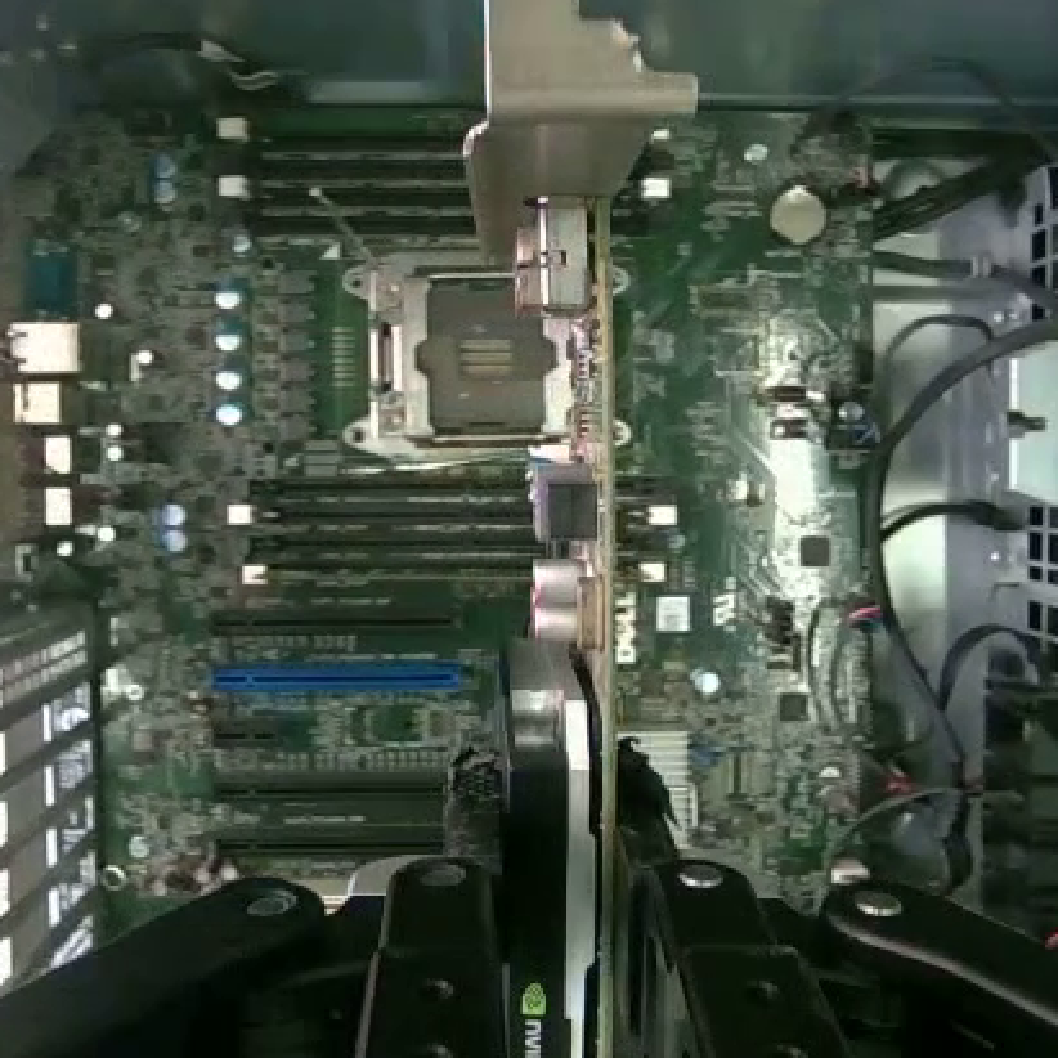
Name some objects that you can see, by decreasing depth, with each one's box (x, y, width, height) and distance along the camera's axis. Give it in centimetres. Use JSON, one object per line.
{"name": "black cable", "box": [880, 499, 145, 42], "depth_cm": 38.4}
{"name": "black cable", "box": [873, 154, 172, 88], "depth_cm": 38.2}
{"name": "black cable", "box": [870, 124, 175, 38], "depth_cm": 38.0}
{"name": "black cable", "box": [940, 795, 36, 101], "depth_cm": 36.1}

